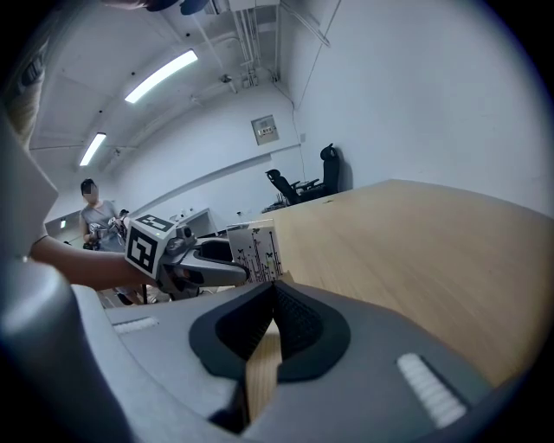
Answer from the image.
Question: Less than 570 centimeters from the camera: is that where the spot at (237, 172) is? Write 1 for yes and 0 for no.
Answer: 1

